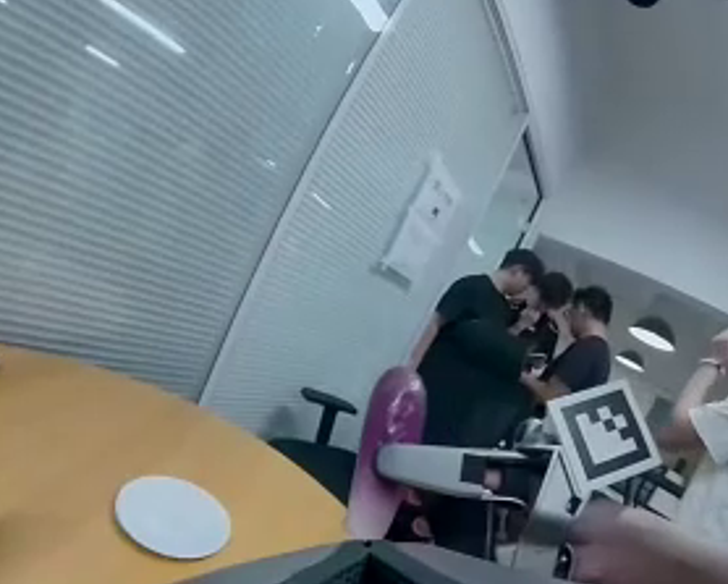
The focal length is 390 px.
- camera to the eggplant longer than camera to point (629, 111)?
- no
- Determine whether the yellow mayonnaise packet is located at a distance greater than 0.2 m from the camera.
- I don't see a yellow mayonnaise packet.
